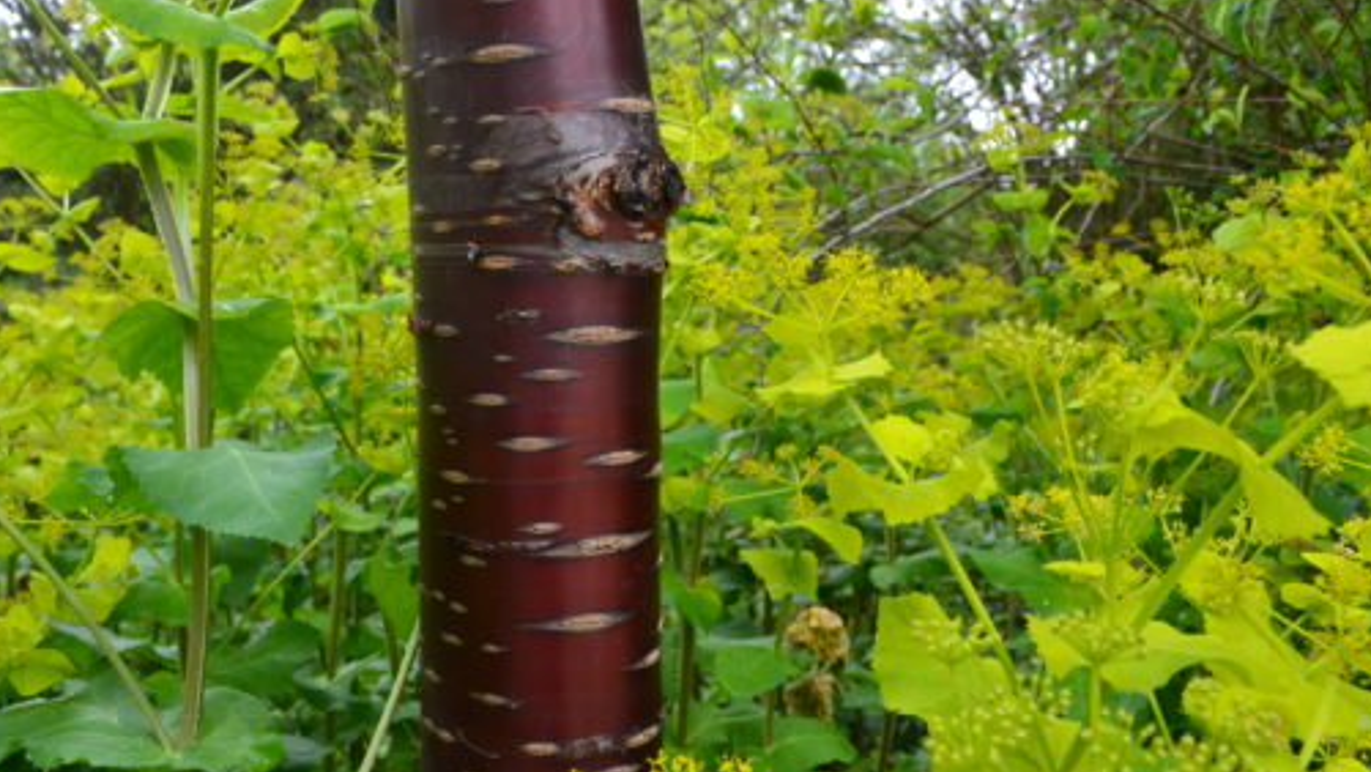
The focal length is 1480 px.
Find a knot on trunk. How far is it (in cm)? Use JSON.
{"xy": [625, 193], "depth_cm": 59.8}
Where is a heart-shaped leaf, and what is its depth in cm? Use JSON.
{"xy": [231, 485], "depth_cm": 56.8}
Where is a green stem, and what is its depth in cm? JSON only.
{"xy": [61, 589], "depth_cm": 61.3}
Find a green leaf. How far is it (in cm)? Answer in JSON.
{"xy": [124, 735], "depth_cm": 63.2}
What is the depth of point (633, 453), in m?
0.62
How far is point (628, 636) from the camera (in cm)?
61.5
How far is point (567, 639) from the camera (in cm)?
59.9
